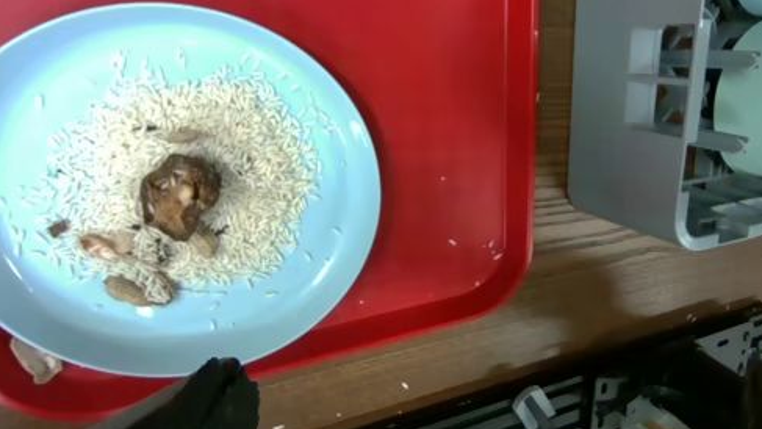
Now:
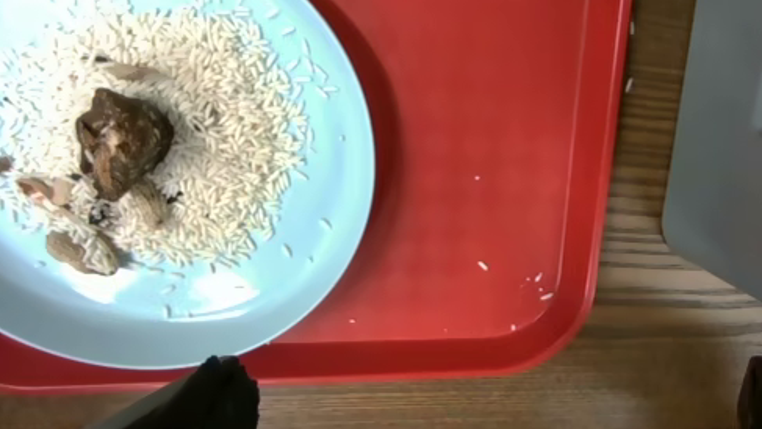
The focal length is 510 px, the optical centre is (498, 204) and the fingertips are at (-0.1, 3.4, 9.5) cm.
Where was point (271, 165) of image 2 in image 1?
[293, 192]
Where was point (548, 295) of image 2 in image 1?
[498, 255]
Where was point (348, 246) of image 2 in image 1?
[362, 245]
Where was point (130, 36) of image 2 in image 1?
[170, 106]
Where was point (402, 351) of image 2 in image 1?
[401, 317]
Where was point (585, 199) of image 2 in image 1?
[520, 182]
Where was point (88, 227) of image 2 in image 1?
[150, 267]
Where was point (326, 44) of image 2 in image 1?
[326, 93]
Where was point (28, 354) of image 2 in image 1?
[78, 379]
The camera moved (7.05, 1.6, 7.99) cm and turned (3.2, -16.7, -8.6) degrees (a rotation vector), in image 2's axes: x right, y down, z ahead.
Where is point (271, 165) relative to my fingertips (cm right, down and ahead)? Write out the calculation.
In image 1: (293, 192)
Lens distortion: small
Without the rotation = (293, 192) rotated by (-3.2, 16.7, 8.6) degrees = (453, 203)
Shift in x = 453 − 271 = 182 px
Pixels from centre = 453 − 498 = -45 px
Depth = (focal length × move right − pixels from centre × move ahead) ÷ shift = (510 × 7.05 − (-45) × 7.99) ÷ 182 = (3595.5 − (-359.55)) ÷ 182 = 3955.05 ÷ 182 = 21.7 cm
Right of the camera = (x − centre x) × depth ÷ focal length = (271 − 498) × 21.7 ÷ 510 = -9.7 cm
Down from the camera = (y − centre y) × depth ÷ focal length = (165 − 204) × 21.7 ÷ 510 = -1.7 cm
Offset = (right, down, depth) − fingertips = (-9.7, -1.7, 21.7) − (-0.1, 3.4, 9.5) = (-9.6, -5.1, 12.2) cm
Between the fingers? no
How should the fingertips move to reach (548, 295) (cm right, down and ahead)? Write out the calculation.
In image 1: (498, 255)
Lens distortion: small
Without the rotation = (498, 255) rotated by (-3.2, 16.7, 8.6) degrees = (641, 298)
Shift in x = 641 − 548 = 93 px
Pixels from centre = 641 − 498 = 143 px
Depth = (focal length × move right − pixels from centre × move ahead) ÷ shift = (510 × 7.05 − 143 × 7.99) ÷ 93 = (3595.5 − 1142.57) ÷ 93 = 2452.93 ÷ 93 = 26.4 cm
Right of the camera = (x − centre x) × depth ÷ focal length = (548 − 498) × 26.4 ÷ 510 = 2.6 cm
Down from the camera = (y − centre y) × depth ÷ focal length = (295 − 204) × 26.4 ÷ 510 = 4.7 cm
Offset = (right, down, depth) − fingertips = (2.6, 4.7, 26.4) − (-0.1, 3.4, 9.5) = (2.7, 1.3, 16.9) cm
Between the fingers? no
